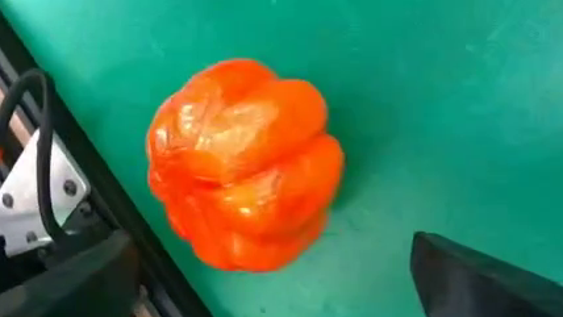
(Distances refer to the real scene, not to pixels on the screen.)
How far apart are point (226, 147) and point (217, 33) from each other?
0.289 feet

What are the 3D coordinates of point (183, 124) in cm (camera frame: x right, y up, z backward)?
(-3.5, 1.2, -14.9)

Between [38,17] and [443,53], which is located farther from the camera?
[38,17]

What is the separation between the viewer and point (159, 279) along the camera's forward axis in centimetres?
22.7

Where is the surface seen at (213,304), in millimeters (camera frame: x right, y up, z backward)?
(-38, -82, -233)

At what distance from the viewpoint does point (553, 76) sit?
0.161 meters

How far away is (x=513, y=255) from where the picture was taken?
0.572 feet

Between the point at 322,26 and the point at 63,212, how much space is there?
0.173m

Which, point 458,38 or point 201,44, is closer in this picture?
point 458,38

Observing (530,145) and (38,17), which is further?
(38,17)

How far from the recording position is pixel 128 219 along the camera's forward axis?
0.236 m

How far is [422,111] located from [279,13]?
0.248 feet

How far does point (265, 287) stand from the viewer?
0.219m

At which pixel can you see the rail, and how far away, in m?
[24, 132], 0.249 m

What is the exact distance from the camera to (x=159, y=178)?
0.545 ft

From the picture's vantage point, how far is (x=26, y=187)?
9.15 inches

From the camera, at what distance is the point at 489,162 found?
17.3 cm

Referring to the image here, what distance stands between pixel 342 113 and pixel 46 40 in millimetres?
189
